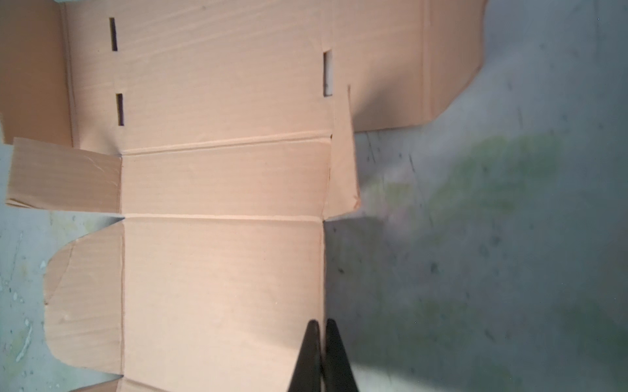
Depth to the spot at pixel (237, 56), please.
around 4.8 inches
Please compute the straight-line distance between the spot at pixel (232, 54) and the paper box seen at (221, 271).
around 4.5 inches
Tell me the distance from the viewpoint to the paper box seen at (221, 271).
around 5.0 inches
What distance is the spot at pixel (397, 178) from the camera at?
around 4.0 inches
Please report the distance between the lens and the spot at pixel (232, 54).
around 4.8 inches
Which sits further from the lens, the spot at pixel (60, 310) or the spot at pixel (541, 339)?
the spot at pixel (60, 310)
